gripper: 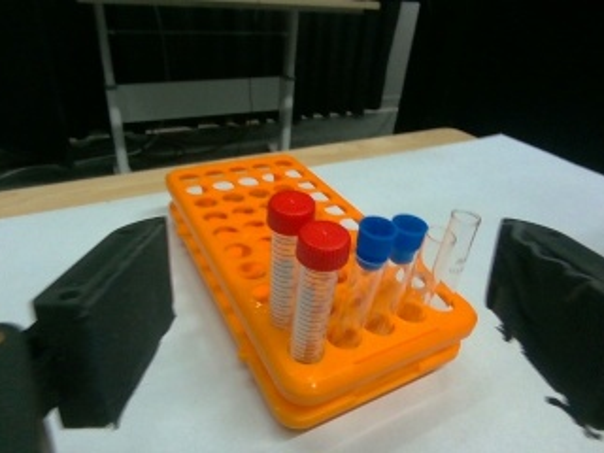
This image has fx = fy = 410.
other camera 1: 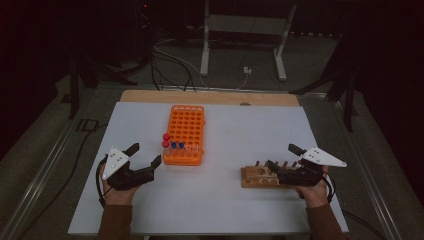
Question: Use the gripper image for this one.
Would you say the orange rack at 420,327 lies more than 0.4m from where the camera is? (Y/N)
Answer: N

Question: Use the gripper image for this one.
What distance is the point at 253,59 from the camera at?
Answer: around 2.075m

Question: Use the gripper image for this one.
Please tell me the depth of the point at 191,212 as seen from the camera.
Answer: around 0.303m

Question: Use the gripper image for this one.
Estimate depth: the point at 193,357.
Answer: around 0.252m

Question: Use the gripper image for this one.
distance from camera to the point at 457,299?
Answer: around 0.245m

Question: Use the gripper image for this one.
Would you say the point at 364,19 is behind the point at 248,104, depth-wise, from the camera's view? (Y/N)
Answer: Y

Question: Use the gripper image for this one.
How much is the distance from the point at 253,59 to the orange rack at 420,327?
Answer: around 2.083m

